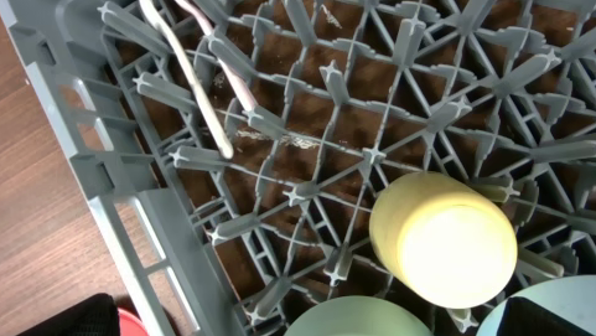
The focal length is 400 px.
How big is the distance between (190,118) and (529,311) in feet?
0.934

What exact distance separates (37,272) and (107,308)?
344mm

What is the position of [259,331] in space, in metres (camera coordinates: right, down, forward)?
(-0.030, 0.129, 0.317)

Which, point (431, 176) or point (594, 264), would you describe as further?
point (594, 264)

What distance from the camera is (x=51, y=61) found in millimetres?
274

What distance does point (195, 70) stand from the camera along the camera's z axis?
0.309 m

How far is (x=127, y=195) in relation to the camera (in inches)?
10.65

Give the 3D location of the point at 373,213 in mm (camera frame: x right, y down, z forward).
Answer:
(51, 31, 269)

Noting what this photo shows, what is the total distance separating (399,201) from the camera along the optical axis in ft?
0.750

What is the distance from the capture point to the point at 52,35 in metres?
0.286

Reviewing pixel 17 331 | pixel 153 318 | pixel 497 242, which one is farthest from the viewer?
pixel 17 331

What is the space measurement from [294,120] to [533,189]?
182mm

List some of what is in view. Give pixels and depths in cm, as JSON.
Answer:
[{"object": "cup", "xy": [444, 237], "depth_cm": 19.2}]

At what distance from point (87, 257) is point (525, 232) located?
0.363 meters

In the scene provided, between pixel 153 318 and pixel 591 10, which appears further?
pixel 591 10

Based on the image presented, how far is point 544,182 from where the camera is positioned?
0.287 metres

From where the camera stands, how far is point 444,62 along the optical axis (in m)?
0.298

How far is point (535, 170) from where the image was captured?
0.283 meters
